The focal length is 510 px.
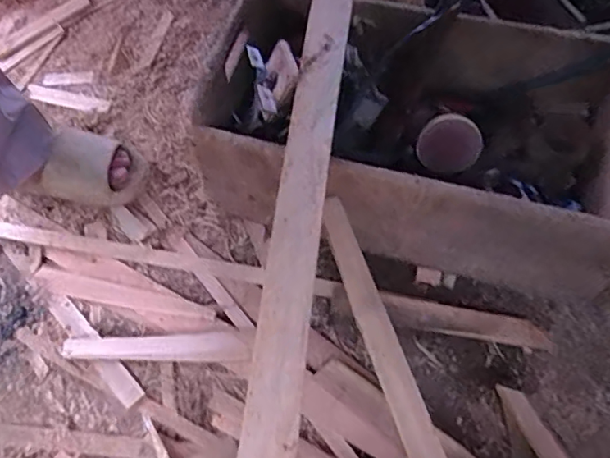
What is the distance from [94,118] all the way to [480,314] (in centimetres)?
76.8

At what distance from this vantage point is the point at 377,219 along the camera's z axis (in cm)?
70.2

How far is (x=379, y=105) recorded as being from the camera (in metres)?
0.753

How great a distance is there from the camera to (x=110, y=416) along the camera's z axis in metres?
0.714

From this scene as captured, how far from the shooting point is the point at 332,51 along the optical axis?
68.9cm

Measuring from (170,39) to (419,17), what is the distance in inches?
19.97

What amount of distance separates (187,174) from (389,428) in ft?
1.770

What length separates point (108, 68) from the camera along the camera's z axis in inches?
40.22

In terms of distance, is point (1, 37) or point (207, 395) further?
point (1, 37)

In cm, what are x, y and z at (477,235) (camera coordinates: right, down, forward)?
(22.7, 0.9, 69.3)

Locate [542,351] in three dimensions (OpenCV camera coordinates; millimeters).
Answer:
(350, 182, 784)

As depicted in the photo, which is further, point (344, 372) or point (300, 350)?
point (344, 372)

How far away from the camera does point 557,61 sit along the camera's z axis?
0.778m

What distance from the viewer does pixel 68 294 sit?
0.793 metres

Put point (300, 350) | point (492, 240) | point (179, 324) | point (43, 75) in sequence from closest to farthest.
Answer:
point (300, 350), point (492, 240), point (179, 324), point (43, 75)

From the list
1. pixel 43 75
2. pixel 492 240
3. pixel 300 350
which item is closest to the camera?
pixel 300 350

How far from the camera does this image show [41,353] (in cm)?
75.2

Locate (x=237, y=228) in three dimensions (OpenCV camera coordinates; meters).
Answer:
(-0.115, -0.001, 0.865)

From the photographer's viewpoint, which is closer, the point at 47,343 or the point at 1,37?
the point at 47,343

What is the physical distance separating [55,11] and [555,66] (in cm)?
96.3

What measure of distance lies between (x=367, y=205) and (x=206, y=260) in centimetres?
29.8

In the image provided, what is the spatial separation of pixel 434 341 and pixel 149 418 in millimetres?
430

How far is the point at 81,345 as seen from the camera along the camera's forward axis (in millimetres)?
739
